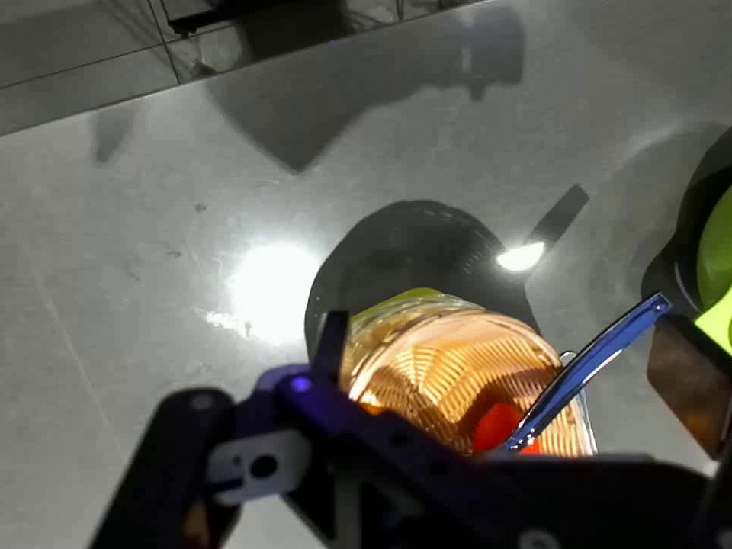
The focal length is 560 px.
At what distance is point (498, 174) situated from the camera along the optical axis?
0.415m

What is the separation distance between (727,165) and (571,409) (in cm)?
26.3

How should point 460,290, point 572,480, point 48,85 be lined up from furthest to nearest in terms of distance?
point 48,85 → point 460,290 → point 572,480

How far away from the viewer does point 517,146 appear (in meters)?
0.413

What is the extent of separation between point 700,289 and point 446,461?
406 mm

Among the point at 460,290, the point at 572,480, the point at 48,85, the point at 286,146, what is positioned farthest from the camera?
the point at 48,85

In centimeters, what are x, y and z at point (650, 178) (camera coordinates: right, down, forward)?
(22.5, -7.7, 43.0)

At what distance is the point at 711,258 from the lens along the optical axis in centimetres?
39.5

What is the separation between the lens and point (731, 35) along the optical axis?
0.414 metres

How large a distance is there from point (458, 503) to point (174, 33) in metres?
1.134

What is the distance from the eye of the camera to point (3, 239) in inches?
15.07

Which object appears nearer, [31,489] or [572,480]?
[572,480]

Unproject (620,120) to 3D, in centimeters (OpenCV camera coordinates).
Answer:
(19.5, -11.8, 41.8)

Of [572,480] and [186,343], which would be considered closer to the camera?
[572,480]

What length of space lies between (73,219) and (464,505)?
379mm

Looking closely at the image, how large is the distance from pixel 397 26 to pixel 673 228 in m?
0.271

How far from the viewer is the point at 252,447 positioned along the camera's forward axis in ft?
0.365

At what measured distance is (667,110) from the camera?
421mm

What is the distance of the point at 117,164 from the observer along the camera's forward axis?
38.2 cm

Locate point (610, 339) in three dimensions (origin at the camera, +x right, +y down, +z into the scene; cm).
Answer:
(13.4, 3.6, 29.9)

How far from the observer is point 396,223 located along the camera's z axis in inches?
16.26

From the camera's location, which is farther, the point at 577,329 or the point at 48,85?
the point at 48,85
